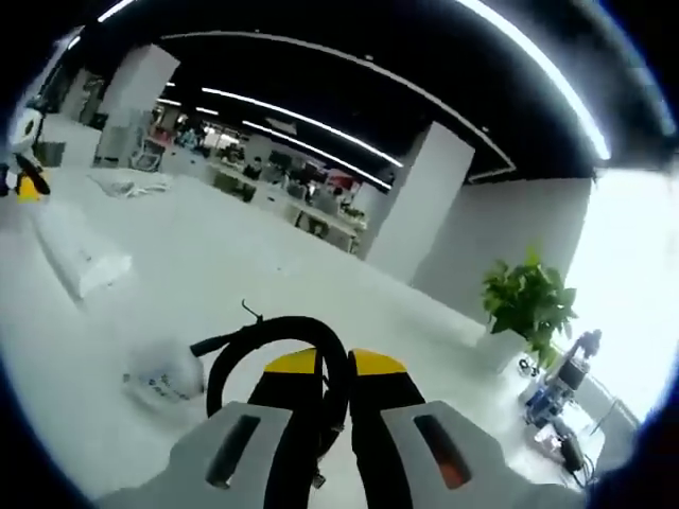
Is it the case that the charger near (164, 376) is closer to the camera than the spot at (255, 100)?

yes

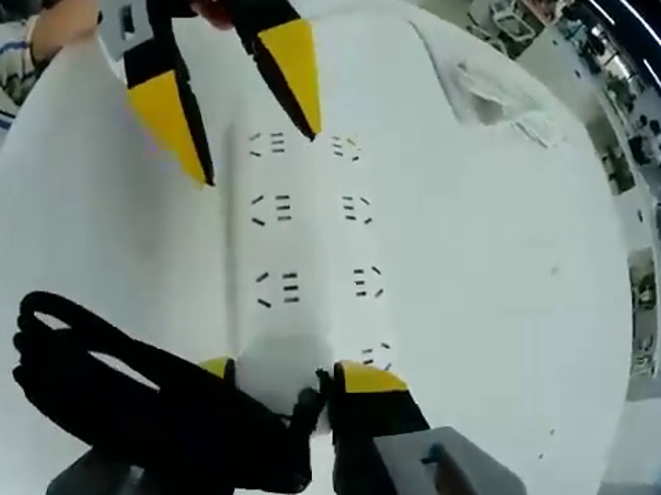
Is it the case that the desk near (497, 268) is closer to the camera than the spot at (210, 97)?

no

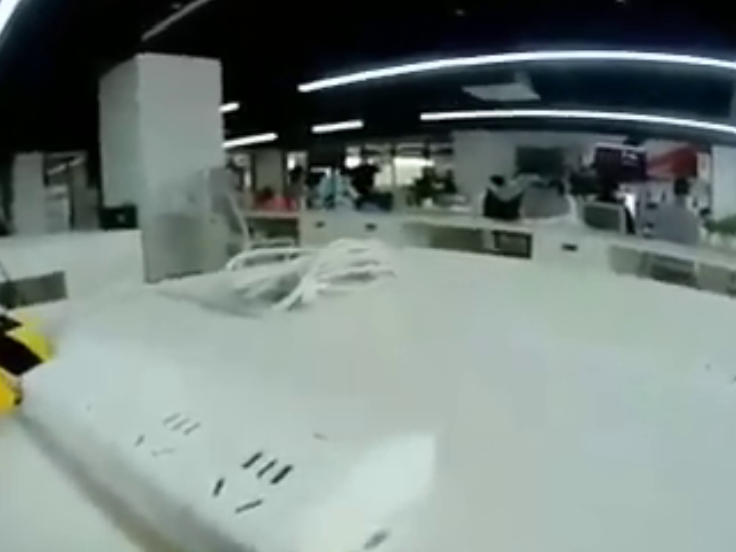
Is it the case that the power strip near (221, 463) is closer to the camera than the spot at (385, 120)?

yes

